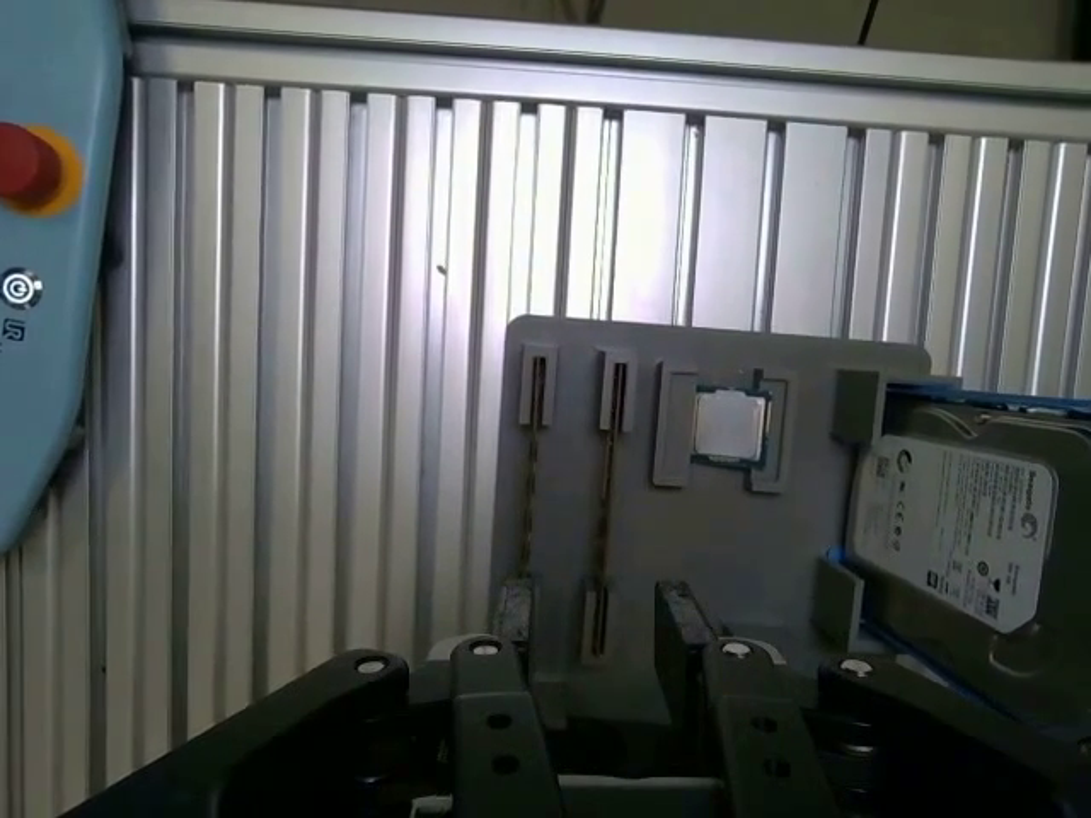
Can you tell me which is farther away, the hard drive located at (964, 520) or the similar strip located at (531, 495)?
The similar strip is farther.

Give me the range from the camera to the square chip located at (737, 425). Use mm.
I'd say 316 mm.

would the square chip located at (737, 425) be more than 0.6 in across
Yes.

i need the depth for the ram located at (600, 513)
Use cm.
The ram located at (600, 513) sits about 32 cm away.

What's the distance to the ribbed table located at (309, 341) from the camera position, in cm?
Maybe 32 cm.

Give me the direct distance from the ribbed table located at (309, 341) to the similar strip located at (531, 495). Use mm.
Best guess: 129 mm.

